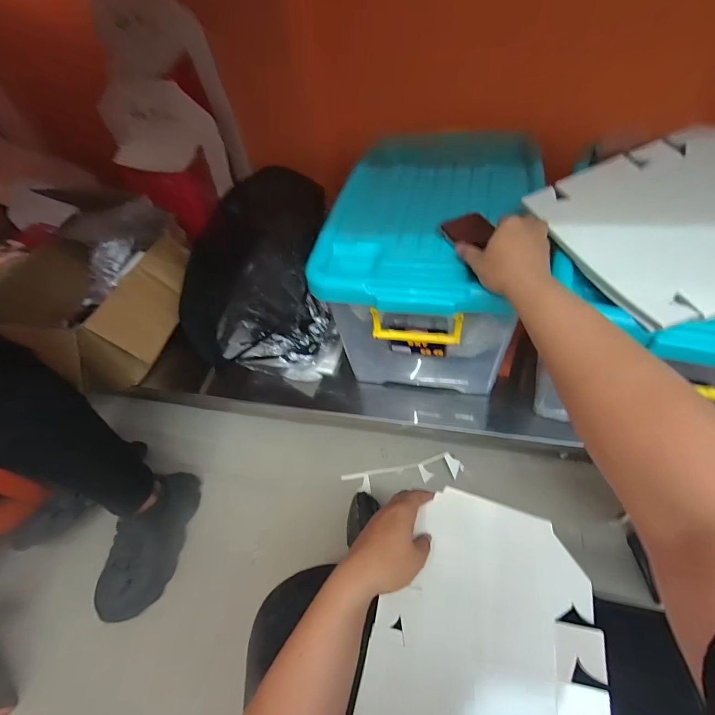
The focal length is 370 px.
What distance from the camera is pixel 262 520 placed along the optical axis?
0.789 m

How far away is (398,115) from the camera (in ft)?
3.301

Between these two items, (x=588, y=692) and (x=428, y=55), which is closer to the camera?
(x=588, y=692)

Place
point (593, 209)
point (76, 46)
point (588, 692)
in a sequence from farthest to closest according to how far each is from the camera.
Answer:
point (76, 46), point (593, 209), point (588, 692)

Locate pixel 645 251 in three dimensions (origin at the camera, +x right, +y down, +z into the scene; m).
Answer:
(0.388, -0.140, 0.497)

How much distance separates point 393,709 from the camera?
1.174 ft

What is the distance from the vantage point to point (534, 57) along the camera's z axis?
864 mm

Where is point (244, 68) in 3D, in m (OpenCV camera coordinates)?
(-0.262, -0.671, 0.945)

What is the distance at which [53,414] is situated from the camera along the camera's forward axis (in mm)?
630

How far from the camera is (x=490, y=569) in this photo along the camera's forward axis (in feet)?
1.491

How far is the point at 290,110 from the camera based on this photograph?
0.983 metres

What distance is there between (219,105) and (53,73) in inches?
29.96

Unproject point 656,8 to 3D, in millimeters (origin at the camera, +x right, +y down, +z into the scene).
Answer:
(555, -640, 721)

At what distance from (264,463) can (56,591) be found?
41.5 centimetres

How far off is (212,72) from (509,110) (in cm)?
71.6

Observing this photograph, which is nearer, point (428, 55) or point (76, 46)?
point (428, 55)

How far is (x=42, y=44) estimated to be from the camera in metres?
1.285

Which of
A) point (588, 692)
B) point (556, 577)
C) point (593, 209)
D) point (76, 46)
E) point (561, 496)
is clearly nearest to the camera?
point (588, 692)

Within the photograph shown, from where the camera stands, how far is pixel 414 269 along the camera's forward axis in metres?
0.575

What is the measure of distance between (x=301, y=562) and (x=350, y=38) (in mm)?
1159

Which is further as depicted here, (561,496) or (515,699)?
(561,496)

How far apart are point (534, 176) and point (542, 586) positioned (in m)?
0.646

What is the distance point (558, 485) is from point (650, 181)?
48.6 cm
